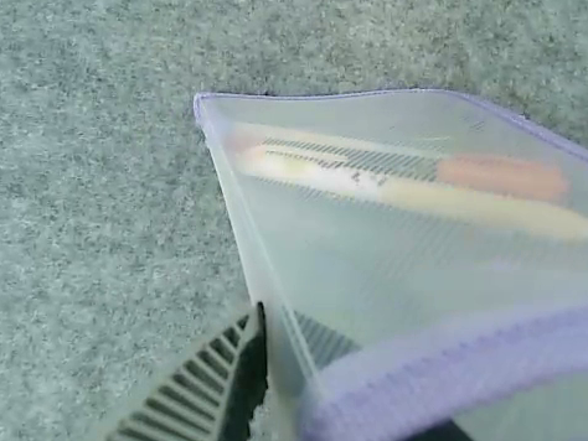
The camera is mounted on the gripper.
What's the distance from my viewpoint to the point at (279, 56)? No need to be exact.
275 mm

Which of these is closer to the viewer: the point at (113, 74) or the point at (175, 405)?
the point at (175, 405)

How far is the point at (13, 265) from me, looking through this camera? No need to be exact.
257 mm

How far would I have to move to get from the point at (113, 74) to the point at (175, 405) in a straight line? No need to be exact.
208 mm

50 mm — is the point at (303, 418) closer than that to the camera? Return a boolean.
false

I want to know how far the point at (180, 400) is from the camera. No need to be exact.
98 mm

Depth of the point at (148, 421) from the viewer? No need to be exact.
93 mm

